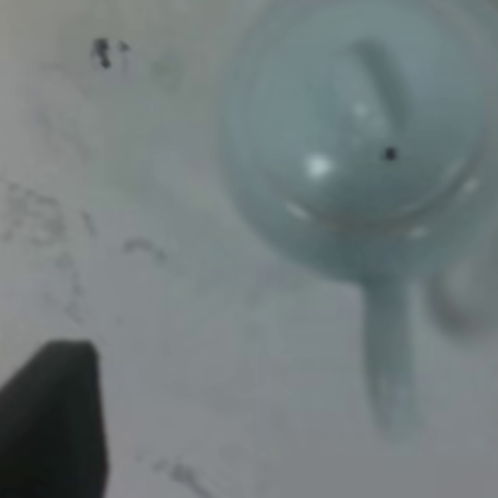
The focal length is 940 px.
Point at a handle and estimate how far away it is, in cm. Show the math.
Position in the image: (387, 304)
Edge pixels: (366, 361), (410, 357)
Span in pixels = √((410 - 366)² + (361 - 357)²) = 44 px
Actual span ≈ 1.2 cm
Depth = focal length × actual span / span in pixels = 940 × 1.2 / 44 = 25.6 cm
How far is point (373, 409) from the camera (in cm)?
25.2
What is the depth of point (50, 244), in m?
0.269
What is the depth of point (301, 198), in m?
0.196
